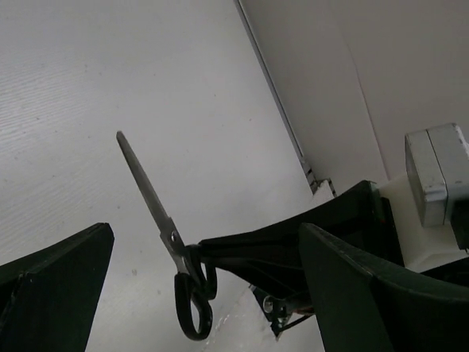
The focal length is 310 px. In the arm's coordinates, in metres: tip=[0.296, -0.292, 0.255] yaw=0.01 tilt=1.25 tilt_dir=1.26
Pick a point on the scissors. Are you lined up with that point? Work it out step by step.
Scissors: at (194, 286)
Spot straight below the gripper: (48, 250)
Error right in the image ≈ 0.037 m
Error up in the image ≈ -0.030 m
Image right, in the arm's axes = (cos(yaw), sin(yaw)) = (cos(0.01), sin(0.01)) = (1.000, 0.010)
Image up, in the arm's axes = (-sin(yaw), cos(yaw)) = (-0.010, 1.000)
Move = error right × image right + error up × image up = 0.037 × (1.000, 0.010) + (-0.030) × (-0.010, 1.000) = (0.037, -0.030) m
Goal = tip + move = (0.296, -0.292) + (0.037, -0.030) = (0.333, -0.322) m
Length of the move = √(0.037² + (-0.030)²) = 0.048 m
Lined up (within 0.02 m)? 0.048 ≥ 0.02, so no
